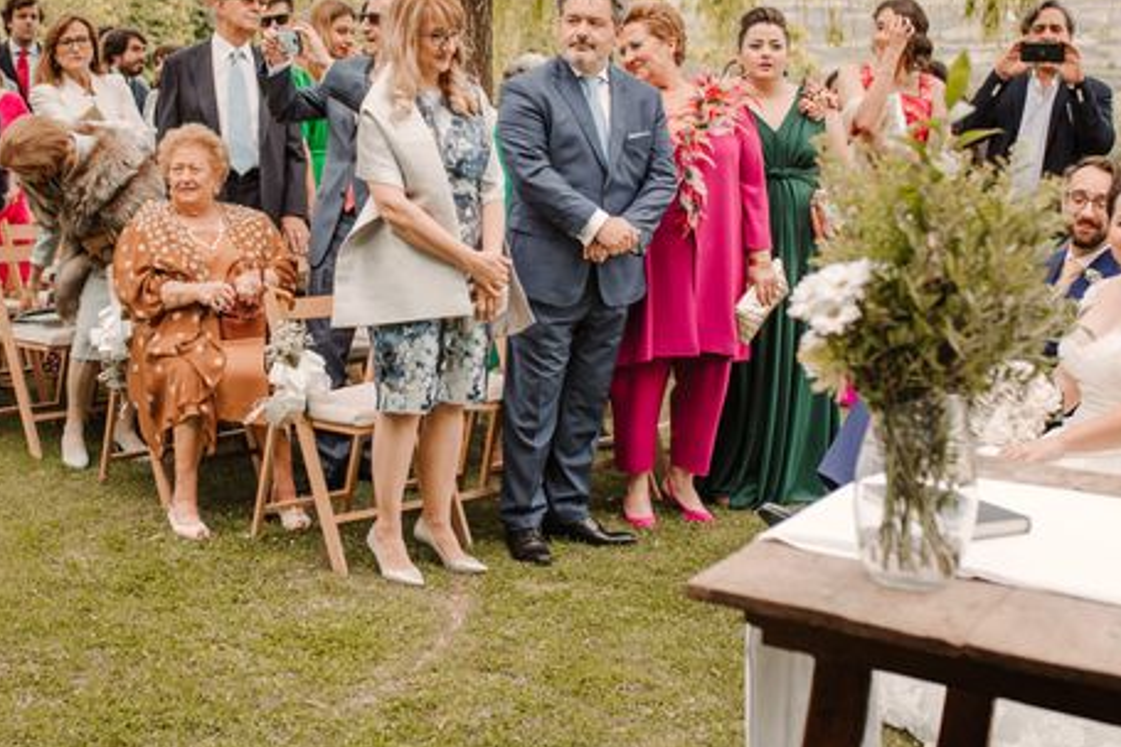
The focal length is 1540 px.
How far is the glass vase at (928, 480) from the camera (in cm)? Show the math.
Endpoints: (909, 404), (924, 587)
Actual size ≈ 31.1 cm
Apparent size = √((924 − 909)² + (587 − 404)²) = 184 px
Distance from the camera = focal length × actual size / apparent size = 1540 × 31.1 / 184 = 260.3 cm
